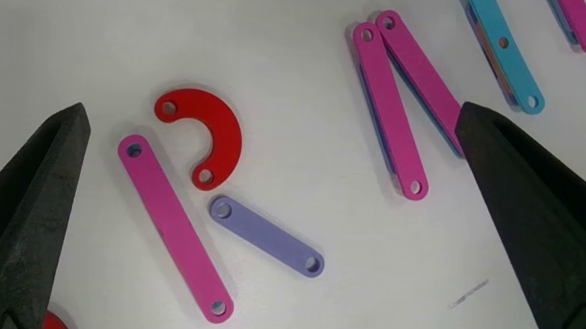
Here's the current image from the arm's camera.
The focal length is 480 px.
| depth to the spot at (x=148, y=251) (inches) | 12 |
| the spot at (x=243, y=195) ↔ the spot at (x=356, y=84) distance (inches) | 4 |
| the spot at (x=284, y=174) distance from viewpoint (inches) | 13 |
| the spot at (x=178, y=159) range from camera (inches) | 12 |
